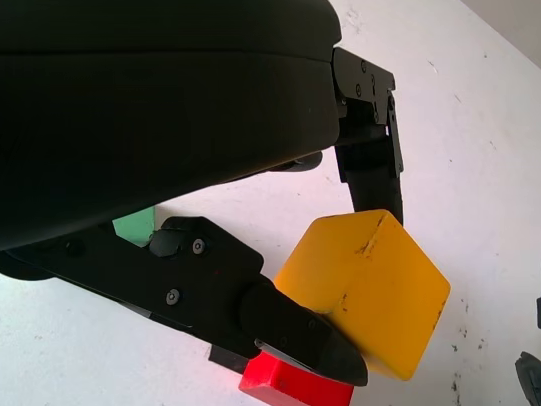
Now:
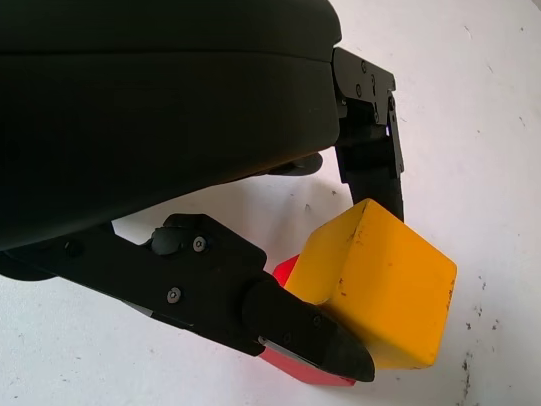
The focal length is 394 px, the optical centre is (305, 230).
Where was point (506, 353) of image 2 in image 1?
[493, 370]
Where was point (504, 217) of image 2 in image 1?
[482, 239]
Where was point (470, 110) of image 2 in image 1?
[441, 141]
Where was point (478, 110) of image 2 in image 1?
[449, 140]
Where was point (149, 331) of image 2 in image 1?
[159, 386]
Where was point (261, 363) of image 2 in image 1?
out of view
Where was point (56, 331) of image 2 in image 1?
[77, 397]
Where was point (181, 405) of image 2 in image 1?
out of view
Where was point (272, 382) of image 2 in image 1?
out of view
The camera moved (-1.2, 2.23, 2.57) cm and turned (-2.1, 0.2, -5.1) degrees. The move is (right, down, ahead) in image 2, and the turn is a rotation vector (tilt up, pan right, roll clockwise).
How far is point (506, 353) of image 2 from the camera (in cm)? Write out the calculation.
In image 1: (493, 370)
Lens distortion: small
With the camera's turn undone = (493, 370) rotated by (2.1, -0.2, 5.1) degrees = (477, 370)
Parallax in x = 477 - 506 = -29 px
Pixels from centre = 477 - 305 = 172 px
Depth = (focal length * move right - pixels from centre * move ahead) / parallax = (394 * (-1.2) - 172 * 2.57) / (-29) = (-472.8 - 442.04) / (-29) = -914.84 / (-29) = 31.5 cm
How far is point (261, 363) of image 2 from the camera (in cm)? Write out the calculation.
In image 1: out of view, so can't triangulate
Estimated depth ≈ 21.7 cm
